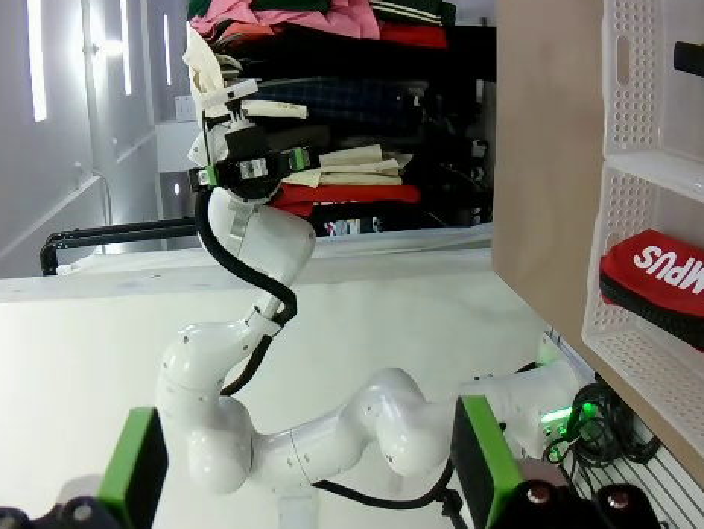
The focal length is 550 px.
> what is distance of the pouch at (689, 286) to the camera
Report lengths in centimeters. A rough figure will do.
45 cm.
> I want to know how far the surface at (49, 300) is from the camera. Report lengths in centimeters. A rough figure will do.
165 cm.
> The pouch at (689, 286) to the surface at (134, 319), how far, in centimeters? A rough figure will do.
162 cm.
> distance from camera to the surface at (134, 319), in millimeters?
1700 mm.
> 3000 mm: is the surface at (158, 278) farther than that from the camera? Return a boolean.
False
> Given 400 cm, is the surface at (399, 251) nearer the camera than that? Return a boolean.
True
